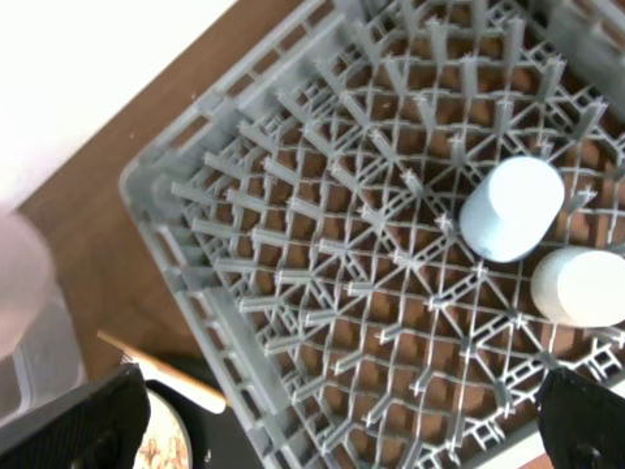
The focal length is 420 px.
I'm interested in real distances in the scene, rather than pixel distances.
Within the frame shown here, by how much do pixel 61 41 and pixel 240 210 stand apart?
29.7cm

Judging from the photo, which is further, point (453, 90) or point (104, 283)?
point (104, 283)

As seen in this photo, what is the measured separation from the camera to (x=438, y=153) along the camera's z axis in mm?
461

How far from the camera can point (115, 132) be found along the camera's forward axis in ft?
2.182

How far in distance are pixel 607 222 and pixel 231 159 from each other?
16.81 inches

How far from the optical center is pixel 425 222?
457 millimetres

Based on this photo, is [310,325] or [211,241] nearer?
[310,325]

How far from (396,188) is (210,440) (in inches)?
15.24

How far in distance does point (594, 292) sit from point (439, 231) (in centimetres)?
16.6

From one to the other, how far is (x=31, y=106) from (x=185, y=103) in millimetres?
195

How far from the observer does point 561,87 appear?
414mm

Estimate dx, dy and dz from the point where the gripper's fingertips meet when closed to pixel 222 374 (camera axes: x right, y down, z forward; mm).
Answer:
(-96, 105, 335)

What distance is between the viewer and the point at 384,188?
1.524 feet

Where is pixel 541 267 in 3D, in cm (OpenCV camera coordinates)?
(21.5, 3.1, 38.1)

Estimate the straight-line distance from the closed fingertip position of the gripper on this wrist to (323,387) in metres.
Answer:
0.410

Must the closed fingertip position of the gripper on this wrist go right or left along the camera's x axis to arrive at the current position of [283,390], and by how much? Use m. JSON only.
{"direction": "left", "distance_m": 0.040}

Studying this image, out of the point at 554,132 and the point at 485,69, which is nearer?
the point at 554,132

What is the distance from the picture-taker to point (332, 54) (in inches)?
19.87

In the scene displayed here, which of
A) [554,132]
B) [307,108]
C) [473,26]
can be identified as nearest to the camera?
[554,132]

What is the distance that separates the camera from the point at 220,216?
55.7cm

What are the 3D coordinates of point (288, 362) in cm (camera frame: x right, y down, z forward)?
(-2.7, 15.2, 50.3)

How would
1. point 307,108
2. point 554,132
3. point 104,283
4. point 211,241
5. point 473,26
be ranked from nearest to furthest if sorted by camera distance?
point 554,132 → point 473,26 → point 307,108 → point 211,241 → point 104,283

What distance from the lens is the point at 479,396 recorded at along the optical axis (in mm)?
422

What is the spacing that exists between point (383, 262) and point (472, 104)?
7.87 inches

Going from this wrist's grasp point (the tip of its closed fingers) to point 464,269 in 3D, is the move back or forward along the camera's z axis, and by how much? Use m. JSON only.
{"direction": "forward", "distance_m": 0.335}

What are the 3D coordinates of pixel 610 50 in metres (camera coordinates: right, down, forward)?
(0.271, -0.168, 0.362)

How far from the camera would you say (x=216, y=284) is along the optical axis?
1.726 ft
